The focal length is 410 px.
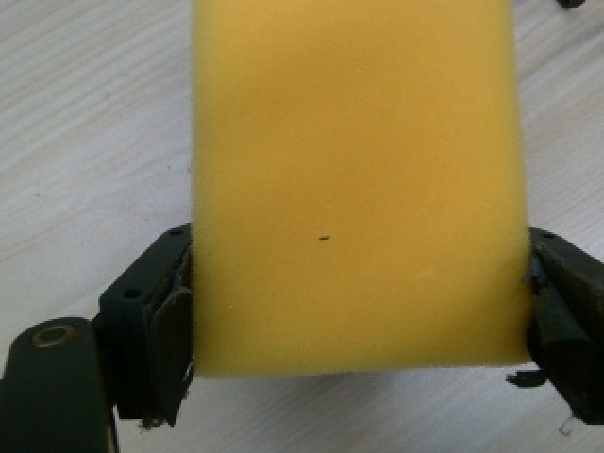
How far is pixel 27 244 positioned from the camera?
0.526ft

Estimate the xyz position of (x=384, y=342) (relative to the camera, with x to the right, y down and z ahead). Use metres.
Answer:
(0.016, 0.022, 0.077)

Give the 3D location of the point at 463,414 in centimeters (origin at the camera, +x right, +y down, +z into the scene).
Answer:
(5.7, 6.7, 14.2)

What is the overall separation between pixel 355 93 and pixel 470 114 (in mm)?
23

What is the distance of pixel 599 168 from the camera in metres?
0.152

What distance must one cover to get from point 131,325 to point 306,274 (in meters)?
0.031

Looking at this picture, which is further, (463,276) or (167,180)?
(167,180)

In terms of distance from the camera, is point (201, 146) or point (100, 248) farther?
point (100, 248)

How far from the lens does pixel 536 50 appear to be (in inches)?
6.33

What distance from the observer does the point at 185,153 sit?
16.2 cm

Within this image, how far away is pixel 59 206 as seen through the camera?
16.2cm

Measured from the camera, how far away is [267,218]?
80mm

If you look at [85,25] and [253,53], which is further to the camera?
[85,25]

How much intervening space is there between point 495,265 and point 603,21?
15.0cm

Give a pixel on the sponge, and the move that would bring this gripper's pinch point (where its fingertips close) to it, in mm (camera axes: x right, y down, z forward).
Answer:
(355,178), offset (-4, -17, -33)

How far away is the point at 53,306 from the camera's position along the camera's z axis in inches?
6.15

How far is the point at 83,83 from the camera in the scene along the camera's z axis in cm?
16.9

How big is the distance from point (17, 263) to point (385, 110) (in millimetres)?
152
